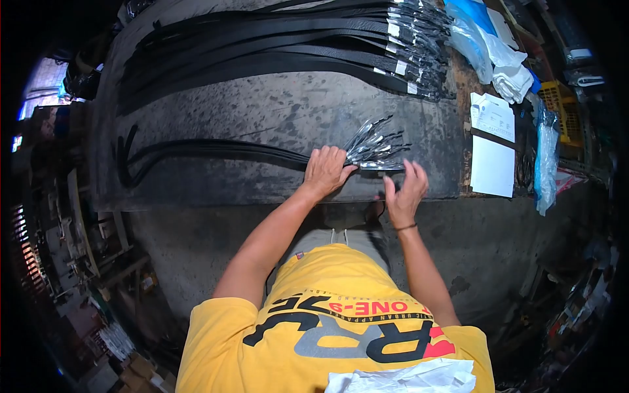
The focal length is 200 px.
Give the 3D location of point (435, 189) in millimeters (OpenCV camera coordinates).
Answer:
(334, -30, 493)

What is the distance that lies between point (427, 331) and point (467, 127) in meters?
0.557

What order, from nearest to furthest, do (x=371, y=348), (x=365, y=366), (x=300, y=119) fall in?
(x=365, y=366) < (x=371, y=348) < (x=300, y=119)

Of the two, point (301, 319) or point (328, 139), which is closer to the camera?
point (301, 319)

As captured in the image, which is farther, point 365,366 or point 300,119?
point 300,119

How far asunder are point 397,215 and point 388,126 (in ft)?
0.763

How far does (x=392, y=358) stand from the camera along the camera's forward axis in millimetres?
155

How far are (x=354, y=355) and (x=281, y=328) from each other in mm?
86

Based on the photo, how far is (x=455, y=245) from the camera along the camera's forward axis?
4.412 ft

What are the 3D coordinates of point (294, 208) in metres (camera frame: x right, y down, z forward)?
(-0.046, 0.018, 0.414)

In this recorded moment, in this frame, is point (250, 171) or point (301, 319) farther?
point (250, 171)

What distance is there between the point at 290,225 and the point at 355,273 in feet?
0.523

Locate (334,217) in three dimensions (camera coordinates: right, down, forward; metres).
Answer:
(0.116, 0.116, 1.339)

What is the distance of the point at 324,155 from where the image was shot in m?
0.457

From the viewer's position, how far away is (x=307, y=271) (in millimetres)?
367

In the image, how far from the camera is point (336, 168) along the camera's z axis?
0.449 metres

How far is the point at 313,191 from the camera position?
44.9cm

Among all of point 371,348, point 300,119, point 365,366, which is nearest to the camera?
point 365,366

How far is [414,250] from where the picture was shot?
391 millimetres

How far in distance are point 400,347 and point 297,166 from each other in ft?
1.529

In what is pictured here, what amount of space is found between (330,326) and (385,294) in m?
0.119

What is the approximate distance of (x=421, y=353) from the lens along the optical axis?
155mm

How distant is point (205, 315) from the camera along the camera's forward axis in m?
0.209
